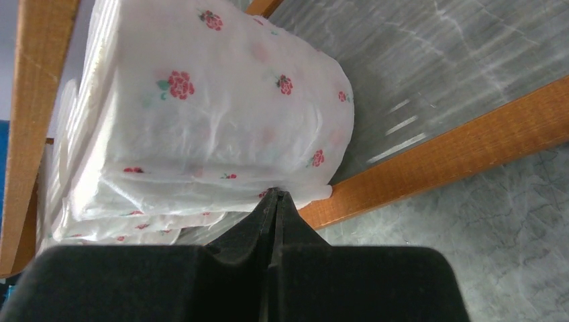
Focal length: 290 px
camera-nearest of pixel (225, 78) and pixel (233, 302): pixel (233, 302)
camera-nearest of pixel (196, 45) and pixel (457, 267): pixel (196, 45)
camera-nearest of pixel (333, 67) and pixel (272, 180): pixel (272, 180)
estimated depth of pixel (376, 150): 17.2cm
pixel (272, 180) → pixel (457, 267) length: 9.9cm
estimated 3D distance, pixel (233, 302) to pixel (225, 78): 8.1cm
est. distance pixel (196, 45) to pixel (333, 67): 8.5cm
